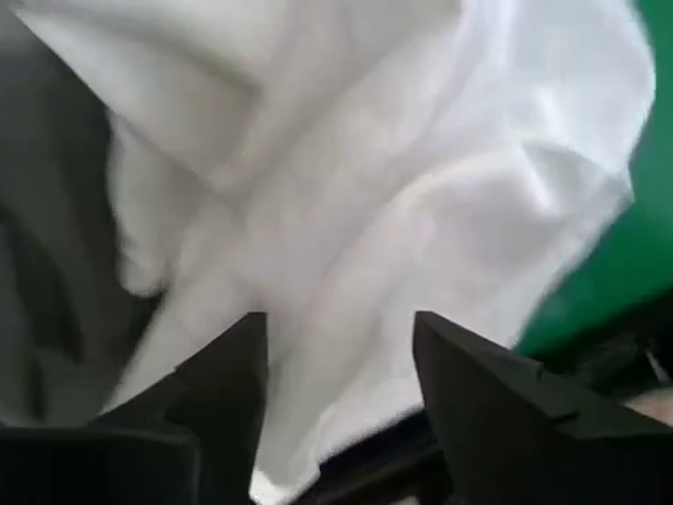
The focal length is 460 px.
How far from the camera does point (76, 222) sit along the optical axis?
14.4 centimetres

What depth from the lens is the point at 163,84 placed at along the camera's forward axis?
126mm

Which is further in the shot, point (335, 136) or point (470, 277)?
point (470, 277)

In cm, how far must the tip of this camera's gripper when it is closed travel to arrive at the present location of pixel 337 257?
3.7

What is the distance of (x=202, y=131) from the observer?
13.4 centimetres

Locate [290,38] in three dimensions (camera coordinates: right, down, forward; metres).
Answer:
(-0.012, -0.055, 0.117)

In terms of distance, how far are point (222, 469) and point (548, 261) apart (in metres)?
0.157

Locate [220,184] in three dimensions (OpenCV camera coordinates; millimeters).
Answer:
(-36, -21, 139)

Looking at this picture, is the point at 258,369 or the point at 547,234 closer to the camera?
the point at 258,369

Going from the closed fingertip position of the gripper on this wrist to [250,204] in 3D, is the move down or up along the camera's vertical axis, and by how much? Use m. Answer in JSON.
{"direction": "up", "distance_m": 0.034}

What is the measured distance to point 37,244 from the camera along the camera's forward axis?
0.458 ft

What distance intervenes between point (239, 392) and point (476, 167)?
0.343ft

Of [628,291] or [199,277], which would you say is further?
[628,291]

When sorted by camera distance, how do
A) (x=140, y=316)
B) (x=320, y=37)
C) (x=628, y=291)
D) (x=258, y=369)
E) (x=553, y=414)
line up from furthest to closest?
(x=628, y=291)
(x=140, y=316)
(x=320, y=37)
(x=258, y=369)
(x=553, y=414)

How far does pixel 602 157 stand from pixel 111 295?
7.11 inches

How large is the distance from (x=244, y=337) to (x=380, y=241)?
0.218 ft

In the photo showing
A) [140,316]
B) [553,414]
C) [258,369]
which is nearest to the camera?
[553,414]

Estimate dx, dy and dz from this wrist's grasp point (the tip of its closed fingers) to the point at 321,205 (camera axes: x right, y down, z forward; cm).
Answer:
(-0.7, -3.2, 2.2)

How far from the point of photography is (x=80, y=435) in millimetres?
34

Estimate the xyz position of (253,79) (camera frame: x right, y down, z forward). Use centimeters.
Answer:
(-2.3, -4.7, 12.2)

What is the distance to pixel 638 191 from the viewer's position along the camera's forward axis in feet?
0.776

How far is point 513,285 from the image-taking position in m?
0.186

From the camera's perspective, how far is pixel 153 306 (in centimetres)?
16.9

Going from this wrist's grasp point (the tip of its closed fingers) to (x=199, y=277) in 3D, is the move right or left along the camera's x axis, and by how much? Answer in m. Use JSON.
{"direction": "left", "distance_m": 0.048}

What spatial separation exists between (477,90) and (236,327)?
9.6 centimetres

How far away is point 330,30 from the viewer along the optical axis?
11.8 centimetres

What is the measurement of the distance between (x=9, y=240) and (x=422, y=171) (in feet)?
0.426
